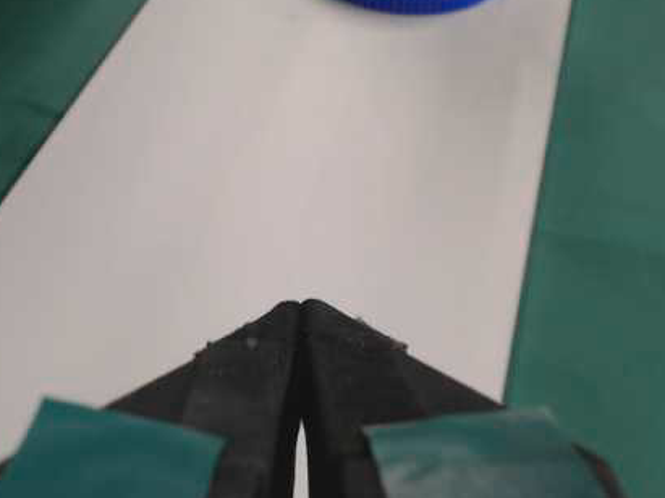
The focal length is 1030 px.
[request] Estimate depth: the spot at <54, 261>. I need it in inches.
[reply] 15.5 inches
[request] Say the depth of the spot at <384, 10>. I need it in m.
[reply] 0.547 meters
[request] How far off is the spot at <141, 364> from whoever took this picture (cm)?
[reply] 36.0 centimeters
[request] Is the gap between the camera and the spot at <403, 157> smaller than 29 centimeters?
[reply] no
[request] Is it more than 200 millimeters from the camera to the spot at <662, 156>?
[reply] yes
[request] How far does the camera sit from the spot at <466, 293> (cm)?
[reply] 40.4 centimeters
